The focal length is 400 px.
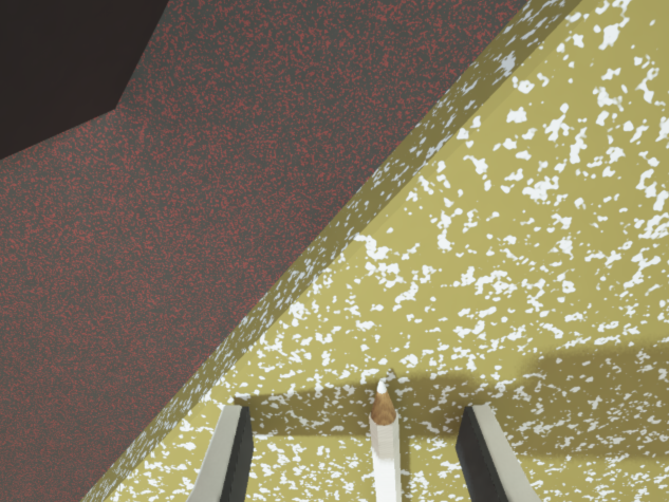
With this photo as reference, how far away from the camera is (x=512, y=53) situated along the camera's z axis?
87 mm

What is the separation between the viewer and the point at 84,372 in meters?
1.396

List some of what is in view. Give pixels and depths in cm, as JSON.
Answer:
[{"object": "pencil", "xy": [386, 447], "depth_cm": 12.8}]

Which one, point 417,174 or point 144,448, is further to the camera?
point 144,448

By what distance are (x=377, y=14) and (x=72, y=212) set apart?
917 mm

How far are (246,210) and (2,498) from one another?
1932mm

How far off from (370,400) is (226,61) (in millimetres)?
918

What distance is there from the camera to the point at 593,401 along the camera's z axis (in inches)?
5.06

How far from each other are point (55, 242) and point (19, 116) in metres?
0.645

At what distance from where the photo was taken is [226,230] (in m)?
1.100

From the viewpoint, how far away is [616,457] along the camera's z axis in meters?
0.144

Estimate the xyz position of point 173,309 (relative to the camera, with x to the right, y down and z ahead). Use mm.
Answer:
(-498, 180, 1245)

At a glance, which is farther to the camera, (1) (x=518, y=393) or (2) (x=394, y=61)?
(2) (x=394, y=61)

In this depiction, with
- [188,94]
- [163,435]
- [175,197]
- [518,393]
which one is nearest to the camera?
[518,393]

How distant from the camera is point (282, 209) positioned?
3.495 ft

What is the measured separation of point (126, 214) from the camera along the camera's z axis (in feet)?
3.535

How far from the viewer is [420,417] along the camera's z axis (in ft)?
0.439

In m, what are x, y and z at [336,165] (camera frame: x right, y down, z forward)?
(0.005, -0.213, 1.001)
